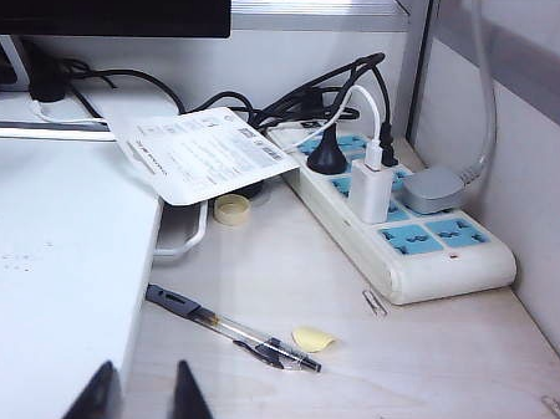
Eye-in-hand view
How much left-right adjustment before the fingers are lined up with the pen (millimeters)? Number only. Count right as positive.

46

my fingertips and the power strip: how far apart (millimeters)? Number only.

333

Along the gripper's pointing direction, how far is the fingertip plane from the pen (millimeters)? Number only.

173

